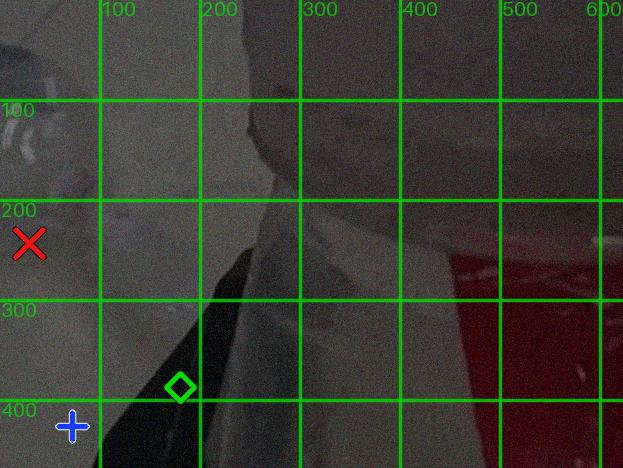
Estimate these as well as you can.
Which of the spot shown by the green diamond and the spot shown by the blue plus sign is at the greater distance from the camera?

The spot shown by the blue plus sign

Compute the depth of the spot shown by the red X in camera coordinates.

About 34.2 centimetres

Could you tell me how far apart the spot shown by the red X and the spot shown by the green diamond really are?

About 28.7 centimetres

